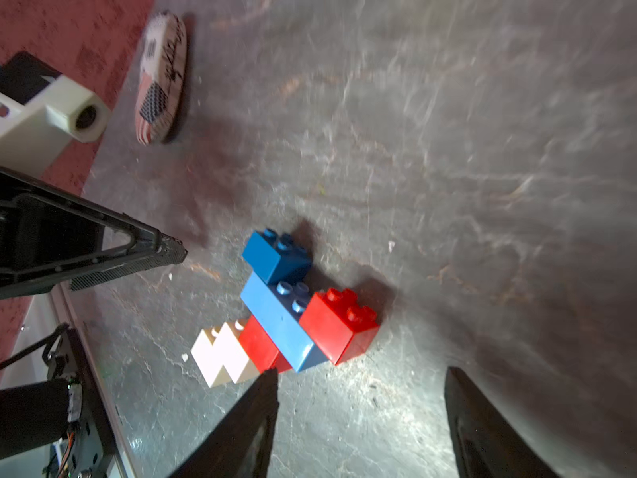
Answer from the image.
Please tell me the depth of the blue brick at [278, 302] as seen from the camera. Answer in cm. 15.8 centimetres
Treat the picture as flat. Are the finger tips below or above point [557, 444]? above
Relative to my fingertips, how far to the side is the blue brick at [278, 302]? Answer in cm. left by 4.8 centimetres
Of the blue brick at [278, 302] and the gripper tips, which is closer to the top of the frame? the blue brick at [278, 302]
